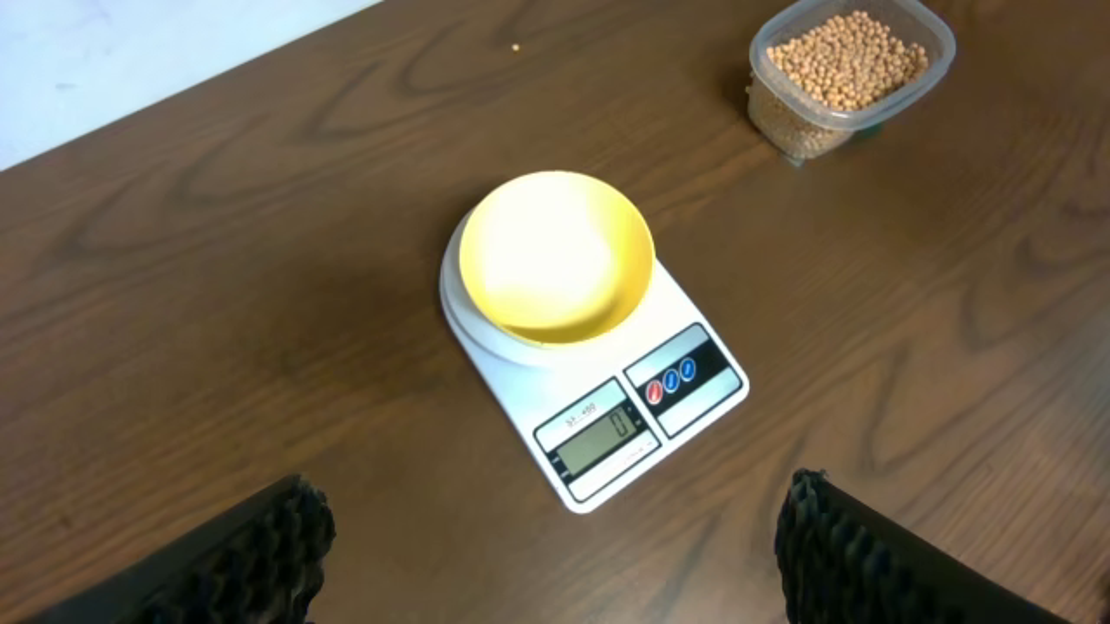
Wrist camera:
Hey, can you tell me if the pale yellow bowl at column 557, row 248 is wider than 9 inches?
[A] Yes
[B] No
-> B
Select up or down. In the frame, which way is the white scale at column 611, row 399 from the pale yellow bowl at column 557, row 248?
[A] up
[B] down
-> B
